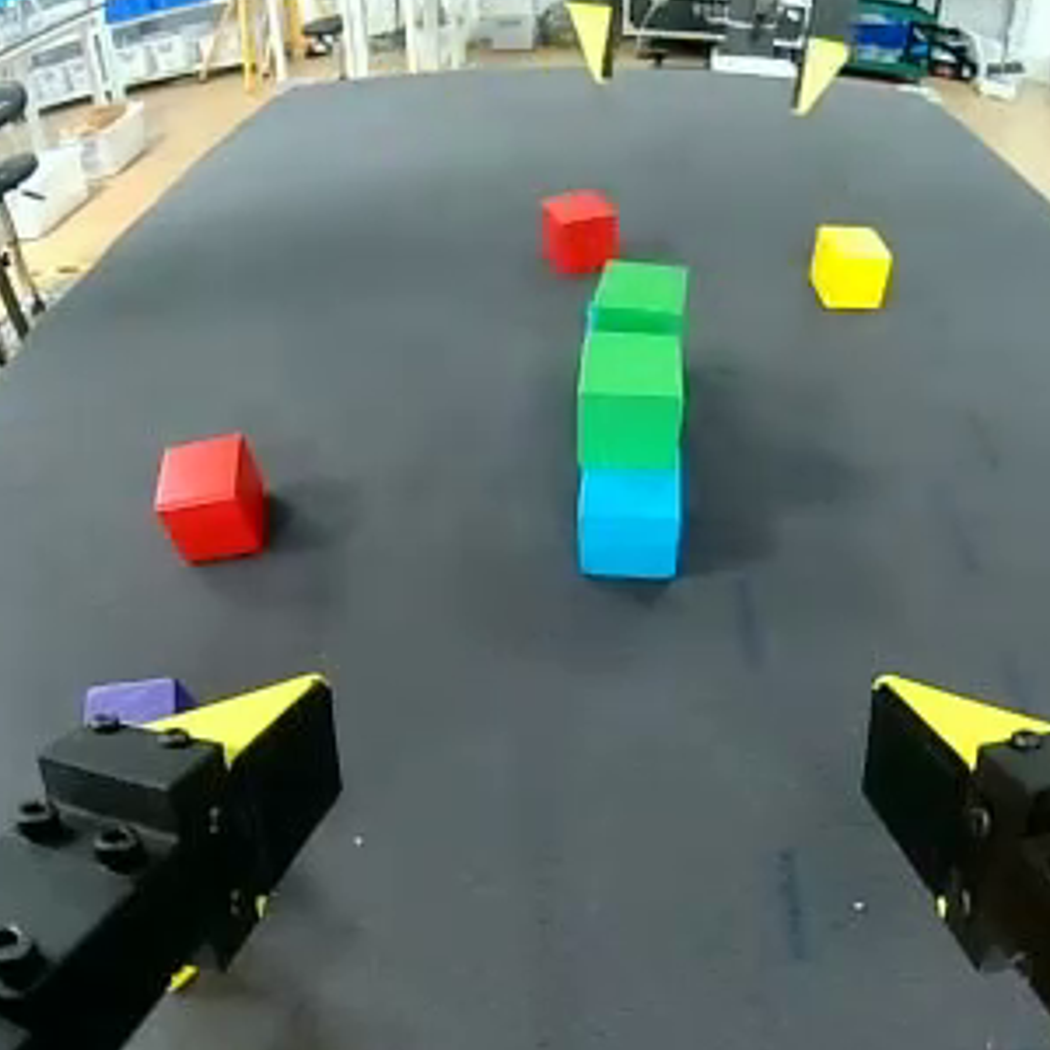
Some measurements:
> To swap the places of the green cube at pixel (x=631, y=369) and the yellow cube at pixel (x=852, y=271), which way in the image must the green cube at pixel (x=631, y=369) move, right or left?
Right.
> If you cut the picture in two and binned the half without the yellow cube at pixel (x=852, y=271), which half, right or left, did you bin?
Left.
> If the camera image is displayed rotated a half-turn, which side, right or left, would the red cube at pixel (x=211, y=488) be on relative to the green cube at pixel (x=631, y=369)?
Right.
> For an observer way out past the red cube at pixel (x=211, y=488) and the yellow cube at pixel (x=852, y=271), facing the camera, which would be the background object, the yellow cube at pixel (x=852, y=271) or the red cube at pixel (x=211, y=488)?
The red cube.
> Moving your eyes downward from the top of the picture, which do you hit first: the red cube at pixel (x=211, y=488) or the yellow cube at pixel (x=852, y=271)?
The yellow cube.
